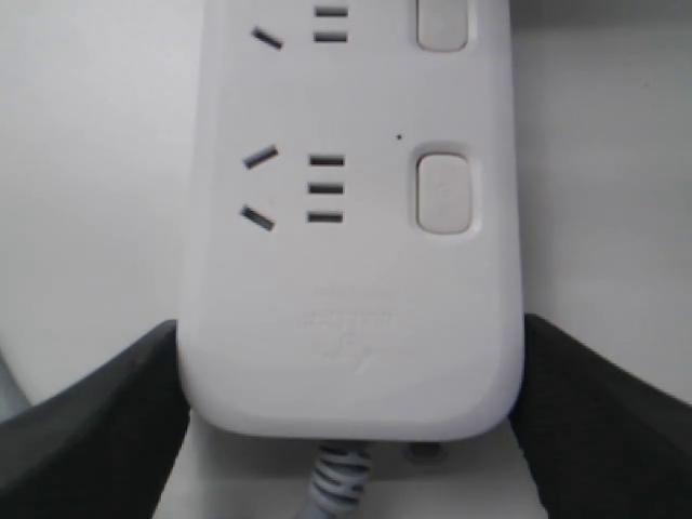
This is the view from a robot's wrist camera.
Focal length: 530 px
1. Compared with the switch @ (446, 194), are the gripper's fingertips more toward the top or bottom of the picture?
bottom
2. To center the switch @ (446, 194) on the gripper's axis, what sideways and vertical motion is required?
1.9 cm to the right, 4.1 cm up
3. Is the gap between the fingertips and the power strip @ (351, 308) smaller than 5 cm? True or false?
true
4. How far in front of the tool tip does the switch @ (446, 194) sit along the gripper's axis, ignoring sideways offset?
0.5 cm
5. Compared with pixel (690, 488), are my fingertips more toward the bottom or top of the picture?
top
